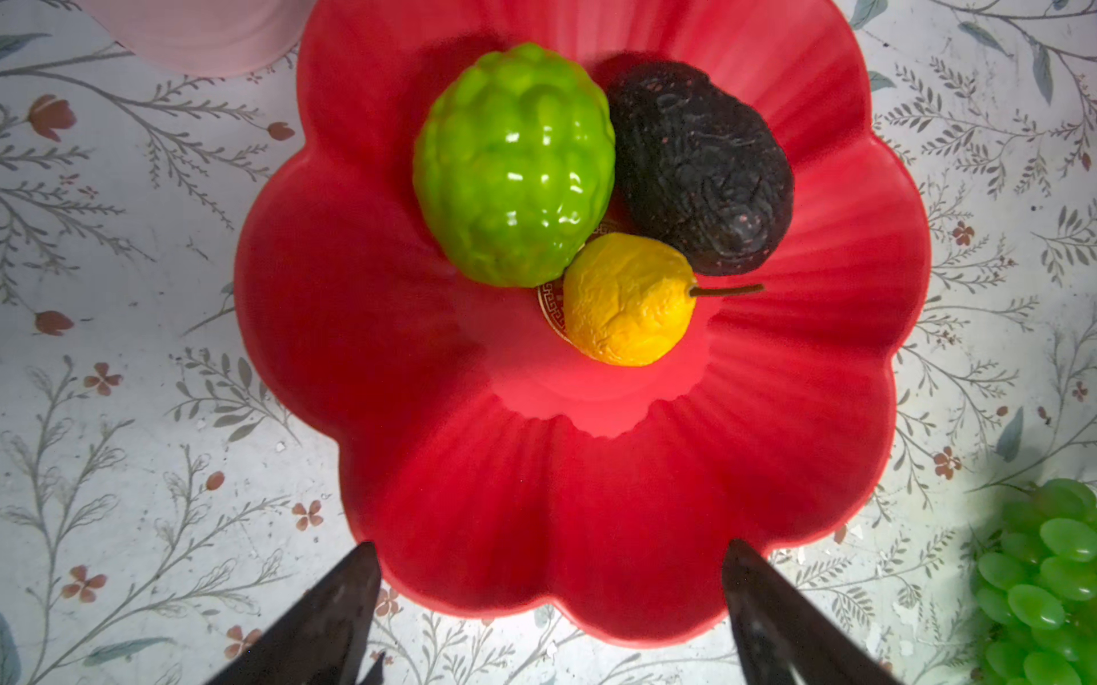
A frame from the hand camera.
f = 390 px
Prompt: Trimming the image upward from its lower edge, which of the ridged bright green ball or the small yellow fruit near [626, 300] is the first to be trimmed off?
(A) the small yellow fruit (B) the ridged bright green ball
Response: A

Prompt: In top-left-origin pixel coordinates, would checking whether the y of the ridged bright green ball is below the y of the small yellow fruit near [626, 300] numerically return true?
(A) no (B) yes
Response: B

